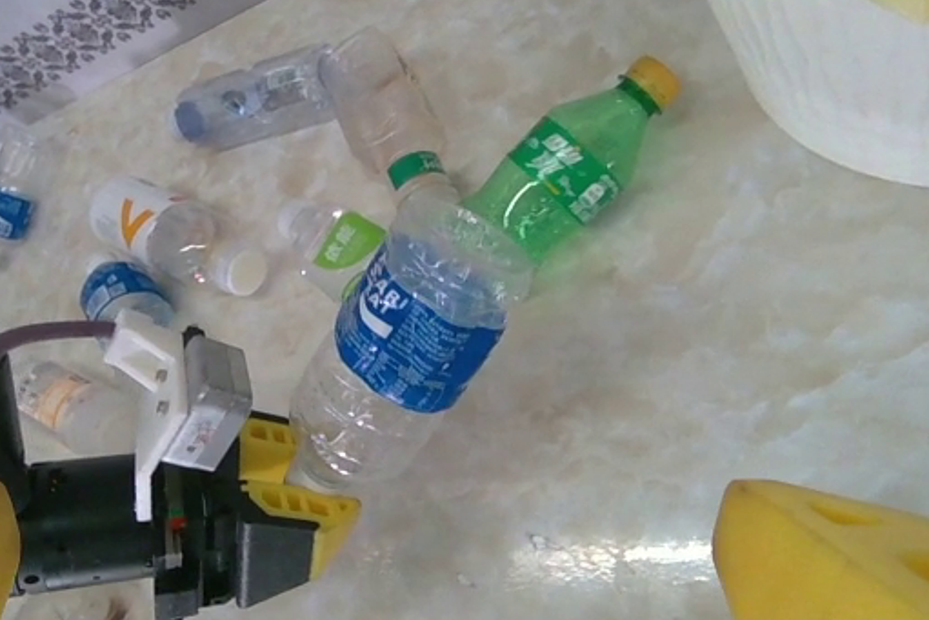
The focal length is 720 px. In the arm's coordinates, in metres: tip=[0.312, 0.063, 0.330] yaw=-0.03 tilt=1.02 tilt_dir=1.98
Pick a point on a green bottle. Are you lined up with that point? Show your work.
Green bottle: pixel (573, 164)
Spot straight below the gripper: (752, 549)
Gap right in the image: about -0.040 m
Gap up in the image: about 0.192 m
Image right, in the arm's axes = (cos(yaw), sin(yaw)) = (cos(-0.03), sin(-0.03)) = (1.000, -0.030)
Image up, in the arm's axes = (-sin(yaw), cos(yaw)) = (0.030, 1.000)
Move = gap right * image right + gap up * image up = -0.040 * (1.000, -0.030) + 0.192 * (0.030, 1.000) = (-0.034, 0.193) m
New position = tip + move = (0.312, 0.063) + (-0.034, 0.193) = (0.278, 0.256) m
Distance to move = sqrt((-0.034)^2 + 0.193^2) = 0.196 m
Lined up (within 0.02 m)? 0.196 >= 0.02, so no
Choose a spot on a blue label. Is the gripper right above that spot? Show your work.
Blue label: pixel (417, 357)
Spot straight below the gripper: (752, 549)
Gap right in the image: about -0.085 m
Gap up in the image: about 0.071 m
Image right, in the arm's axes = (cos(yaw), sin(yaw)) = (cos(-0.03), sin(-0.03)) = (1.000, -0.030)
Image up, in the arm's axes = (-sin(yaw), cos(yaw)) = (0.030, 1.000)
Move = gap right * image right + gap up * image up = -0.085 * (1.000, -0.030) + 0.071 * (0.030, 1.000) = (-0.083, 0.074) m
New position = tip + move = (0.312, 0.063) + (-0.083, 0.074) = (0.229, 0.137) m
Distance to move = sqrt((-0.083)^2 + 0.074^2) = 0.111 m
Lined up (within 0.02 m)? 0.111 >= 0.02, so no
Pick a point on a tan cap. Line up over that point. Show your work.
Tan cap: pixel (646, 73)
Spot straight below the gripper: (752, 549)
Gap right in the image: about 0.005 m, ignoring height (the point only appears left of the landing spot because of the viewpoint)
Gap up in the image: about 0.241 m
Image right, in the arm's axes = (cos(yaw), sin(yaw)) = (cos(-0.03), sin(-0.03)) = (1.000, -0.030)
Image up, in the arm's axes = (-sin(yaw), cos(yaw)) = (0.030, 1.000)
Move = gap right * image right + gap up * image up = 0.005 * (1.000, -0.030) + 0.241 * (0.030, 1.000) = (0.012, 0.241) m
New position = tip + move = (0.312, 0.063) + (0.012, 0.241) = (0.324, 0.304) m
Distance to move = sqrt(0.012^2 + 0.241^2) = 0.241 m
Lined up before the move (within 0.02 m)? 0.241 >= 0.02, so no
